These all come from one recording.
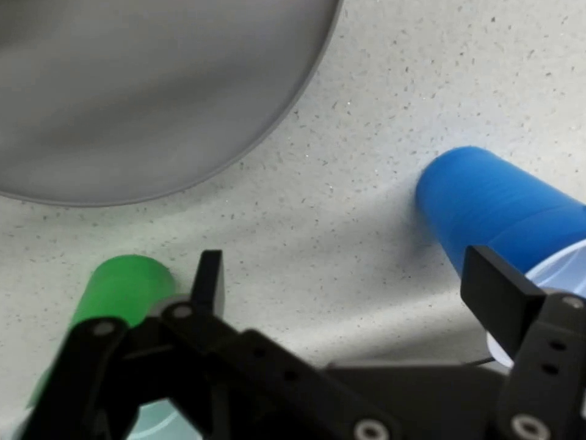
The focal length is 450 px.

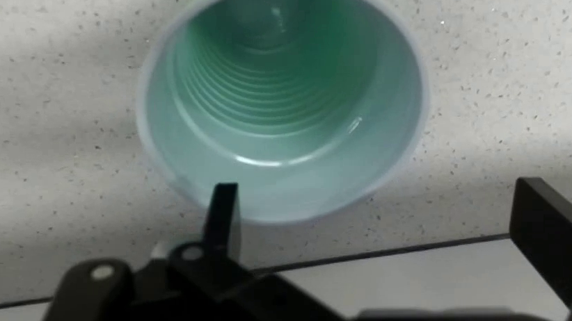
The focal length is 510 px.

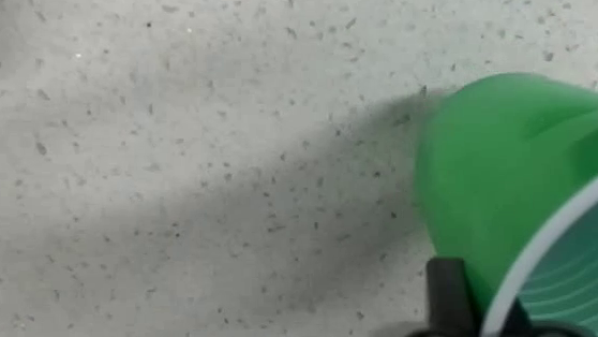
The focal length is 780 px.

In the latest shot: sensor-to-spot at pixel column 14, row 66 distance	25.6 cm.
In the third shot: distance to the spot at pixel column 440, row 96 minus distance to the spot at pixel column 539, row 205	13.8 cm.
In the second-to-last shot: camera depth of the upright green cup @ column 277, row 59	25.8 cm.
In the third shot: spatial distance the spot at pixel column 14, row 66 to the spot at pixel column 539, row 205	18.2 cm.
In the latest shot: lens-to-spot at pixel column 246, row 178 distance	28.3 cm.
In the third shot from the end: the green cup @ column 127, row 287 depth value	26.5 cm.
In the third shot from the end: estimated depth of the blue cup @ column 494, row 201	24.4 cm.
